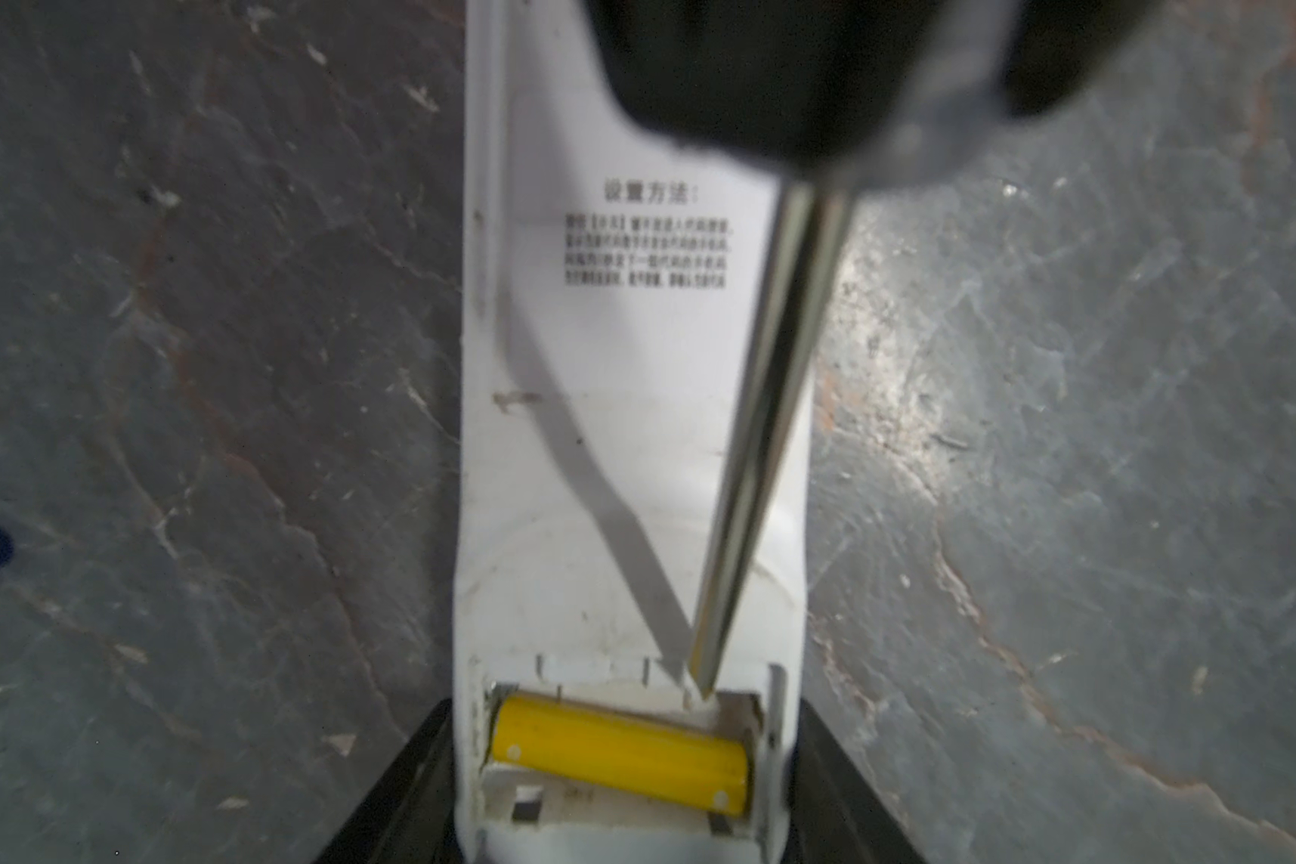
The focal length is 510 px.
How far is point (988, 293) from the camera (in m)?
0.09
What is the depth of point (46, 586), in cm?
9.4
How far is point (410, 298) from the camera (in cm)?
9.2
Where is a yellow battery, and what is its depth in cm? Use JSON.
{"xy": [645, 757], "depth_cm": 8.1}
